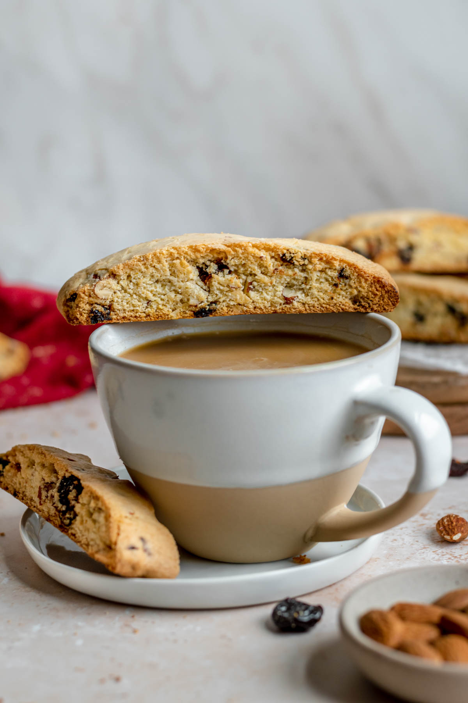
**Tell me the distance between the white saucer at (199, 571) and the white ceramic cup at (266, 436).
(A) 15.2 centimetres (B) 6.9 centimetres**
(B)

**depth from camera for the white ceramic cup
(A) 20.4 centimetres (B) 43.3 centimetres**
(B)

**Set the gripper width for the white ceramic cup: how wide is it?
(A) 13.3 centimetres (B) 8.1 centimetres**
(A)

